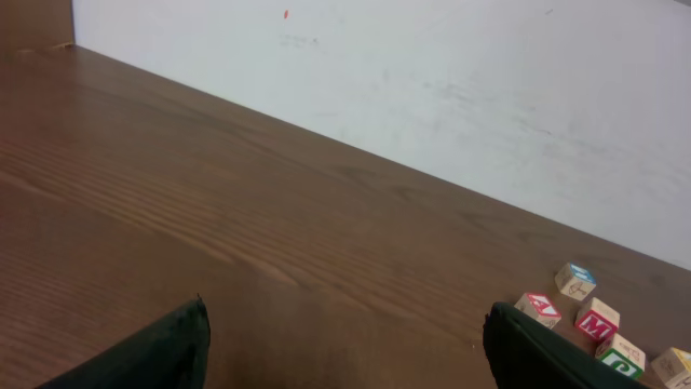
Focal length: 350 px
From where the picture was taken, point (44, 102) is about 430 mm away.
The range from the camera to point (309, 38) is 536 mm.
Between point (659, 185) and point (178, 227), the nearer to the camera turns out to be point (178, 227).
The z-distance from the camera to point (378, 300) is 335 mm.
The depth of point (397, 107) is 568 mm.
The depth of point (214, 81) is 590 mm.
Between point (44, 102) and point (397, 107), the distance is 477 mm.
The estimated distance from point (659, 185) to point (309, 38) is 612 mm.
